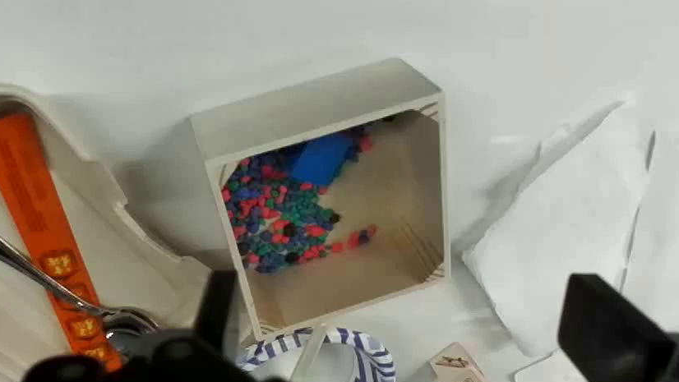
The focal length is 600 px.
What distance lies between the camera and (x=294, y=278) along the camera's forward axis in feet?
1.346

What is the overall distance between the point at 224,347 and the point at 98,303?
0.975 ft

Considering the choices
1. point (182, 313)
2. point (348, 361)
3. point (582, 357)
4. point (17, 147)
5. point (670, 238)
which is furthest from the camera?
point (670, 238)

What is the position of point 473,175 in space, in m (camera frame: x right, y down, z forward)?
(0.094, -0.010, 0.441)

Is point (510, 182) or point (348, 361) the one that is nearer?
point (510, 182)

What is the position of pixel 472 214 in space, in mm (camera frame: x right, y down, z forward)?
(98, 18, 460)

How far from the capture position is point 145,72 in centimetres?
33.2

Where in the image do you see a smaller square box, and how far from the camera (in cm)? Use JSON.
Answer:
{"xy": [321, 110], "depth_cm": 33.2}

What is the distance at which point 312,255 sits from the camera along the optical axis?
0.427 metres

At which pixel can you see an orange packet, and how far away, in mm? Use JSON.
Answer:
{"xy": [30, 189], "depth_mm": 330}

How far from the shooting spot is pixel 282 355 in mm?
475

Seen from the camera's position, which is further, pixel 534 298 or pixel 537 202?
pixel 534 298

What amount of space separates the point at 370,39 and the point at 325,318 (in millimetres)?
173

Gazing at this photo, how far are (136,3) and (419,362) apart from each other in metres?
0.377

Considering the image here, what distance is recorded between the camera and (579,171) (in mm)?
467

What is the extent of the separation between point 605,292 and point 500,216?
327mm

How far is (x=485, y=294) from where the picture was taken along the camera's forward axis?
49.2 centimetres

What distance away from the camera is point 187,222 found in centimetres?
38.6

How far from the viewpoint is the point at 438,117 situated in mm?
337
